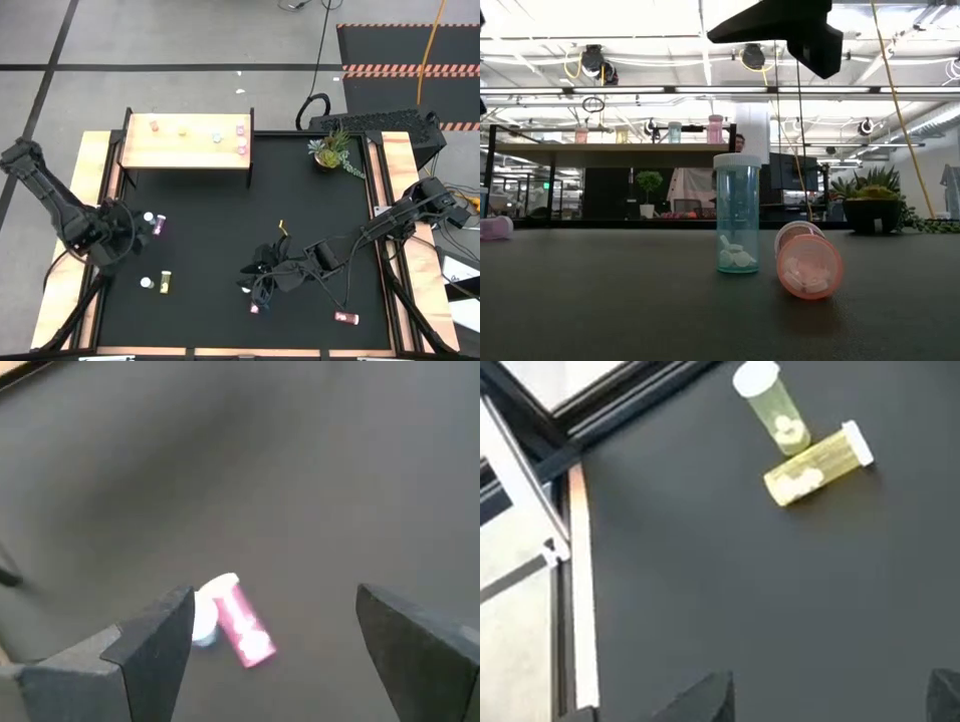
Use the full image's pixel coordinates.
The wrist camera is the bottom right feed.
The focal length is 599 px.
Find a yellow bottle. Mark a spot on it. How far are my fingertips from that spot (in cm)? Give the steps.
Where the fingertips would meet: pixel (829, 692), depth: about 10.9 cm
Yellow bottle: pixel (816, 461), depth: about 35.4 cm
Forward = object depth - fingertip depth = 35.4 - 10.9 = 24.5 cm
Right of the fingertips: about 1.6 cm
Down from the fingertips: about -9.5 cm
Straight-line distance = sqrt(forward^2 + right^2 + down^2) = sqrt(24.5^2 + 1.6^2 + (-9.5)^2) = 26.3 cm
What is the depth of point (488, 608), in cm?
196.2
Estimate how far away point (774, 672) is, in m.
0.311
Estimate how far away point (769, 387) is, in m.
0.353
